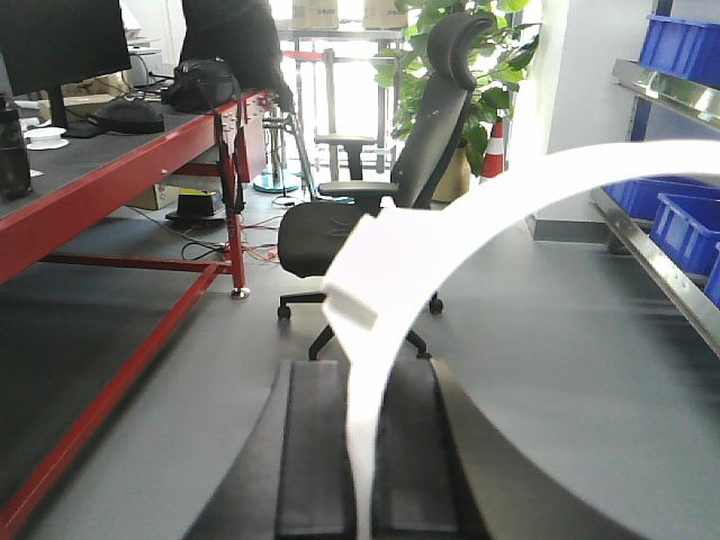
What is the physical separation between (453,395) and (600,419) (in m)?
1.722

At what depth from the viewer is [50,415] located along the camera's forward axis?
1674 mm

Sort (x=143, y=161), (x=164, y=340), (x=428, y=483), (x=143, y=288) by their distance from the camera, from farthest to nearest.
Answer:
(x=143, y=288) → (x=164, y=340) → (x=143, y=161) → (x=428, y=483)

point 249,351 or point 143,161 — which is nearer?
point 143,161

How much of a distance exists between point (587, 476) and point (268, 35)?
1864 millimetres

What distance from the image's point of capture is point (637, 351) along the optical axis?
1891 mm

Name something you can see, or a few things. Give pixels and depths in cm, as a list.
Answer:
- white curved PVC pipe (473,215): 9.2 cm
- blue bin (686,231): 170.4 cm

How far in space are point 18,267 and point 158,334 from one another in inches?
31.56

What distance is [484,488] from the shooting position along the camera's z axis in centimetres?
7.0

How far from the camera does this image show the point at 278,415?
0.090m

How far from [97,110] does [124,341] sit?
2.681 feet

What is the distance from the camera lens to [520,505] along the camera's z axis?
0.067 metres

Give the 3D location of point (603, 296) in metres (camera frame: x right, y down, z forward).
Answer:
(0.962, 0.175, 2.212)

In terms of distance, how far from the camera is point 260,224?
2.937m

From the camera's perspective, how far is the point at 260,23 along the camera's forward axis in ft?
7.005

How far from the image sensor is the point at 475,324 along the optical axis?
6.757 feet

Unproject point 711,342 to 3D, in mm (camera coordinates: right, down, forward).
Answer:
(909, 234, 1452)

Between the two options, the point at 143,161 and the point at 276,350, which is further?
the point at 276,350
